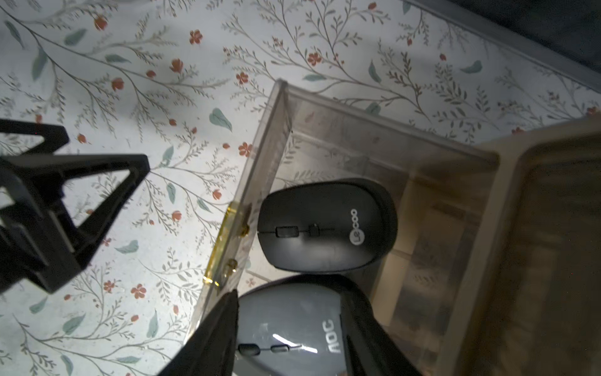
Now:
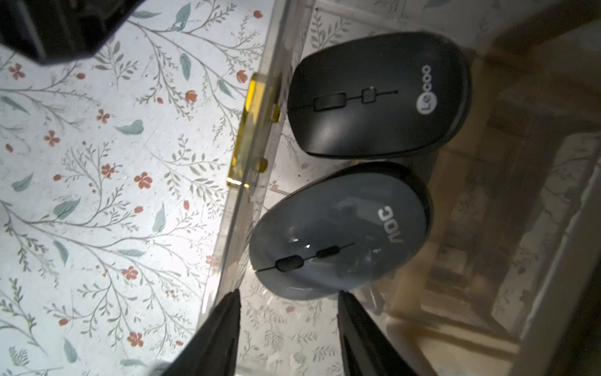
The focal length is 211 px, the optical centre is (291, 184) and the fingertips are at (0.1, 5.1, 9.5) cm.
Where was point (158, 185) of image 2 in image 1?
[151, 293]
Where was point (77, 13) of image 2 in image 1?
[73, 252]
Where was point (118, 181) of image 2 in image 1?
[117, 294]
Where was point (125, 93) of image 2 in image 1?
[123, 220]
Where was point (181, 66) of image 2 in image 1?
[168, 193]
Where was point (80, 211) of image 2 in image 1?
[85, 325]
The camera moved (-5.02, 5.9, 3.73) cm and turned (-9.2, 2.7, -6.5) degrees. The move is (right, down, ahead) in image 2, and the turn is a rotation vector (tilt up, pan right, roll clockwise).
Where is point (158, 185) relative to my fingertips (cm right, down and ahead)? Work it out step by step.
In image 1: (151, 293)
Lens distortion: small, but non-square pixels can throw off triangulation
Estimated depth ≈ 21.5 cm
Right of the camera = (x - centre x) × depth / focal length = (158 - 291) × 21.5 / 211 = -13.6 cm
Down from the camera = (y - centre y) × depth / focal length = (185 - 184) × 21.5 / 211 = 0.1 cm
From the fingertips = (right, down, depth) - fingertips = (-13.6, 0.1, 21.5) - (0.1, 5.1, 9.5) = (-13.7, -5.0, 12.0) cm
Between the fingers? no
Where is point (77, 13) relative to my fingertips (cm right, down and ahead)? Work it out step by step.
In image 1: (73, 252)
Lens distortion: small, but non-square pixels can throw off triangulation
Estimated depth ≈ 7.5 cm
Right of the camera ≈ -7.7 cm
Down from the camera ≈ -5.7 cm
From the fingertips = (right, down, depth) - fingertips = (-7.7, -5.7, 7.5) - (0.1, 5.1, 9.5) = (-7.8, -10.8, -2.0) cm
Between the fingers? no
